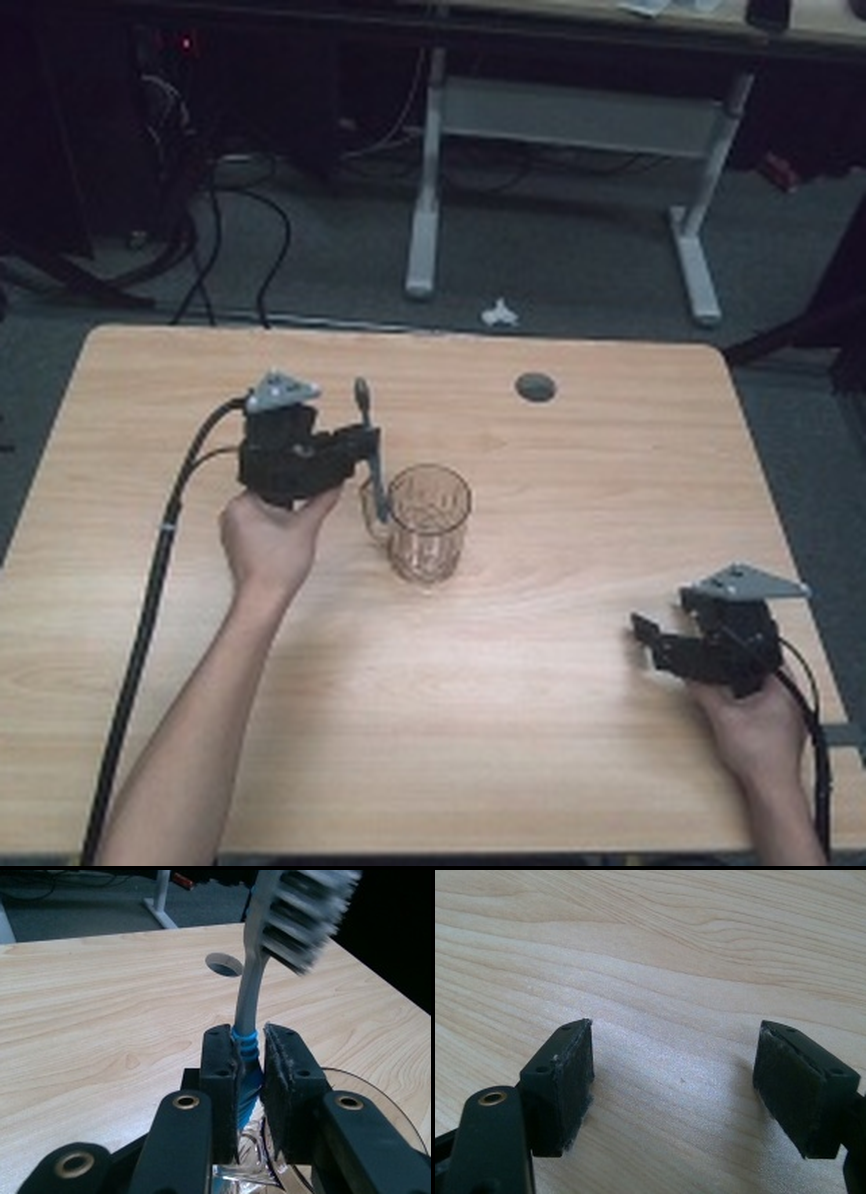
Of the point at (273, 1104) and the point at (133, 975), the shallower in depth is the point at (273, 1104).
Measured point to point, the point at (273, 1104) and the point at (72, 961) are 30.2 centimetres apart.
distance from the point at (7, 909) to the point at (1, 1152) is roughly 157.4 centimetres
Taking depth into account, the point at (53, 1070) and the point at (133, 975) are 13.7 centimetres apart.
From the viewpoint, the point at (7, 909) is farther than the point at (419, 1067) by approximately 104.6 centimetres.
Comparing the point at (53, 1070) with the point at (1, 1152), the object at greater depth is the point at (53, 1070).
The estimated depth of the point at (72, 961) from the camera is 32.7 centimetres.
